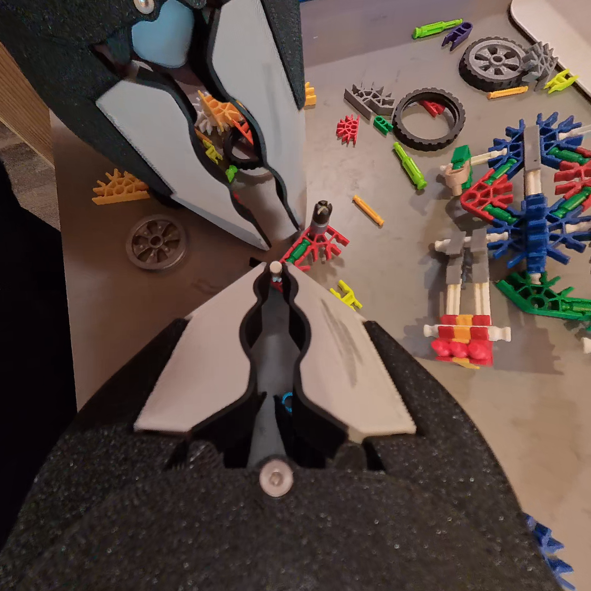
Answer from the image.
(1) Distance of point (531,410) from the lens in meters?
Solution: The z-distance from the camera to point (531,410) is 0.150 meters.
(2) Tell which is farther away: point (331,85) or point (573,543).
Solution: Comparing point (331,85) with point (573,543), the object at greater depth is point (331,85).
(3) Which is closest to the camera between point (297,290) and point (423,266)?
Solution: Of the two, point (297,290) and point (423,266), the one nearest the camera is point (297,290).
